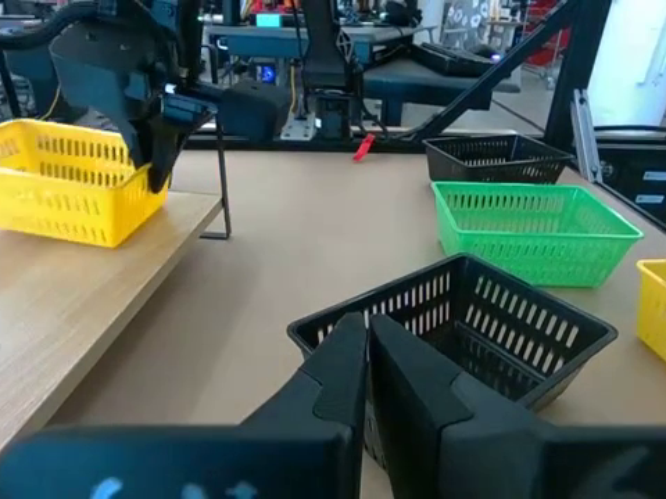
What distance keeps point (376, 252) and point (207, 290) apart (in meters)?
0.181

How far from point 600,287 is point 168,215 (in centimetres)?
40.4

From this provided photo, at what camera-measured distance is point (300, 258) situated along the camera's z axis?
473 millimetres

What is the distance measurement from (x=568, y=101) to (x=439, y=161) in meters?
0.352

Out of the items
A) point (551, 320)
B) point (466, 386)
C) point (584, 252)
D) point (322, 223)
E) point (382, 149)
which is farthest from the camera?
point (382, 149)

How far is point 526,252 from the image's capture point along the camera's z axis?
0.401m

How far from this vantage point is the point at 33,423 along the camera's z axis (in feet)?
0.700

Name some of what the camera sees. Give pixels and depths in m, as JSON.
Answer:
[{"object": "black basket", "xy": [476, 319], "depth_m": 0.347}]

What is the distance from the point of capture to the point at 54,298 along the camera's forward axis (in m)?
0.285

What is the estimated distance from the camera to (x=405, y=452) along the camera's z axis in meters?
0.075

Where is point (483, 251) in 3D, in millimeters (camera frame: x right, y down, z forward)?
(133, 2, 398)

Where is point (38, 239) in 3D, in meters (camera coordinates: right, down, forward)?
(-0.236, -0.008, 0.353)

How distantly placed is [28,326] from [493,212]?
0.455 m

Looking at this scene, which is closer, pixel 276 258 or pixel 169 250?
pixel 169 250

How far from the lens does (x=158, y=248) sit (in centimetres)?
34.3

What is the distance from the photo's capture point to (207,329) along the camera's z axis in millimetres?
372

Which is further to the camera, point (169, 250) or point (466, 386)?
point (169, 250)

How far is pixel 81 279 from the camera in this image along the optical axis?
0.304 m
